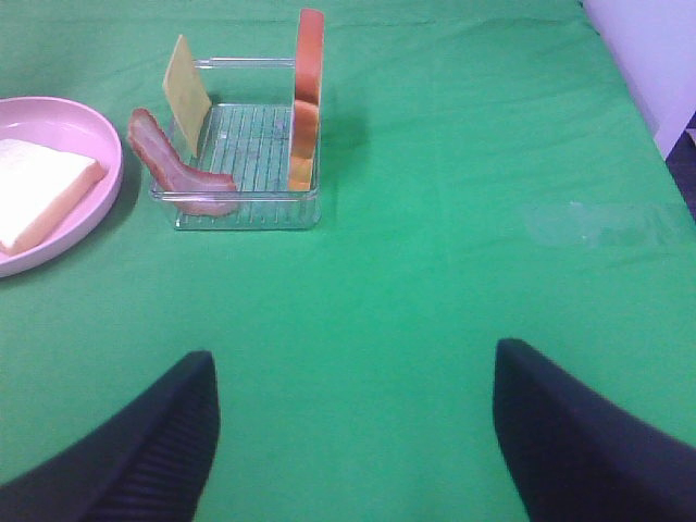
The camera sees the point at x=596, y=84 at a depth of 0.60 meters.
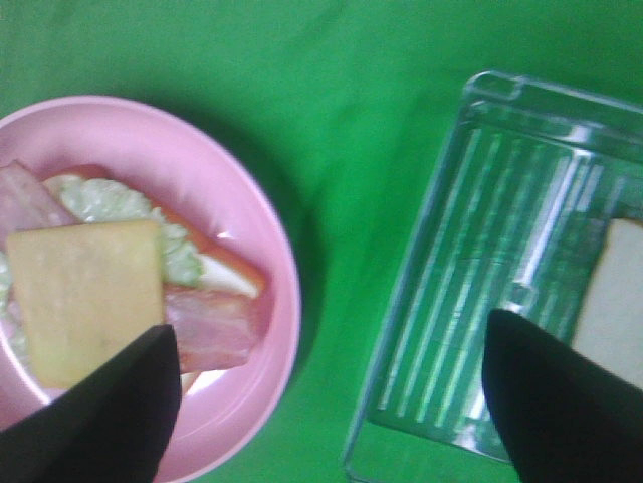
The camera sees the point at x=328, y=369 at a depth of 0.29 meters.
